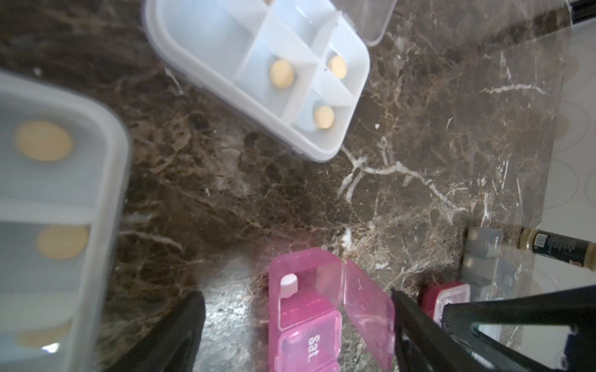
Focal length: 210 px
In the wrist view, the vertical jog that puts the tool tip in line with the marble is 16 mm up.
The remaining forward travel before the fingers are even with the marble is 121 mm.
